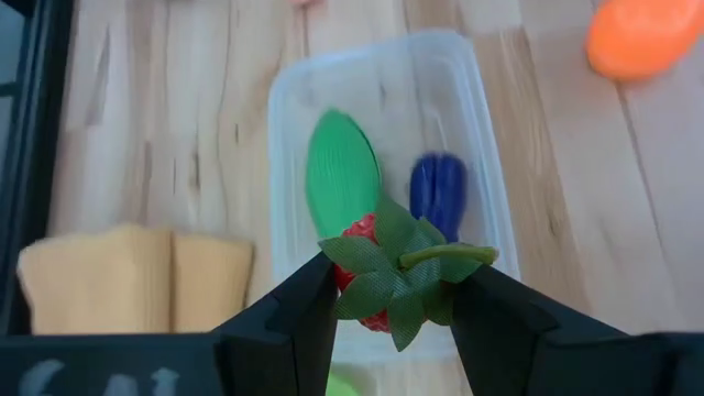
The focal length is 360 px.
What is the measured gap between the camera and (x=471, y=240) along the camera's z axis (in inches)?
8.68

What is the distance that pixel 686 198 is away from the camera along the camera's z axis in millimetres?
200

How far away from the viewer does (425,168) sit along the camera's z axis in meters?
0.203

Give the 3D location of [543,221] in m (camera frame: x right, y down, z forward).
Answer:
(0.114, 0.012, 0.215)

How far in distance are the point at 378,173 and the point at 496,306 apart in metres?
0.152

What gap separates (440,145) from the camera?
239 mm

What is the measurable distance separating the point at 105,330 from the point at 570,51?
357 mm

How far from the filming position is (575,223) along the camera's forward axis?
210mm

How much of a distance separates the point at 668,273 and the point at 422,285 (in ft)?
0.618

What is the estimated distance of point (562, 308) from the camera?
6.6 centimetres

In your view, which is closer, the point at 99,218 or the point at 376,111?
the point at 376,111

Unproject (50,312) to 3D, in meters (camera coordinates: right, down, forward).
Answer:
(-0.208, 0.076, 0.241)

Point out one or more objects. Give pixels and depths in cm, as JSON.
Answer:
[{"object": "red strawberry", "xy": [373, 276], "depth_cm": 8.9}]

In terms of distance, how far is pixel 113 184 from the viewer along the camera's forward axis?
11.67 inches

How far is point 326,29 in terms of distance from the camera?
0.280 m

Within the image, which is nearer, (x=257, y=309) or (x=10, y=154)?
(x=257, y=309)

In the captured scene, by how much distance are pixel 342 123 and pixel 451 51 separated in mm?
75

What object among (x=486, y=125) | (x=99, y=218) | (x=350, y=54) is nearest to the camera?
(x=486, y=125)
